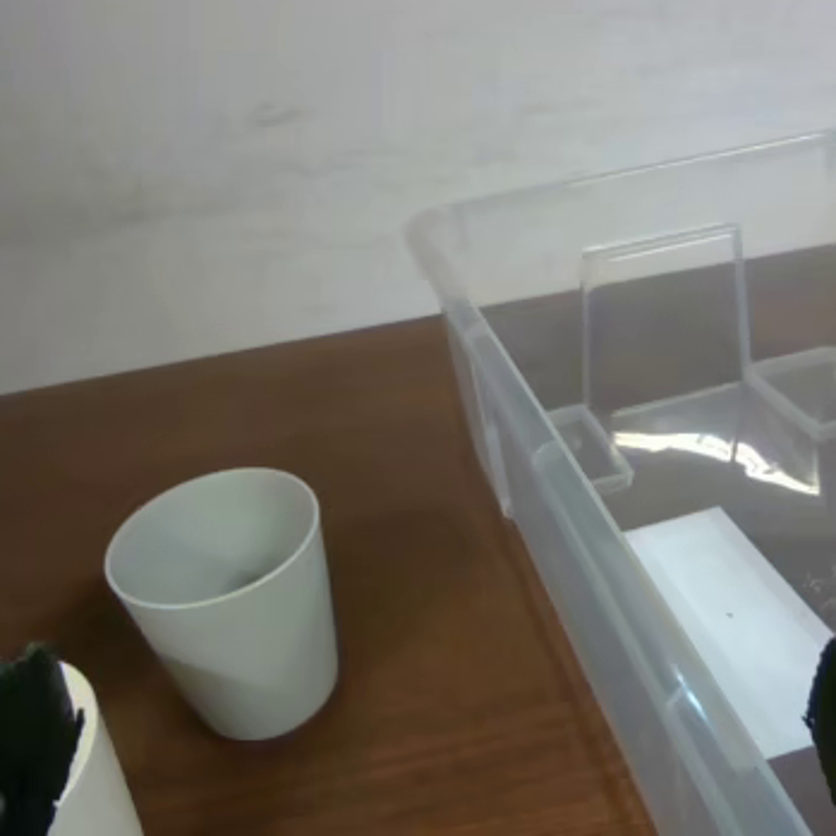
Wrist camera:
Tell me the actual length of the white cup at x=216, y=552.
0.103 meters.

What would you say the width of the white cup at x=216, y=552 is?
0.066 meters.

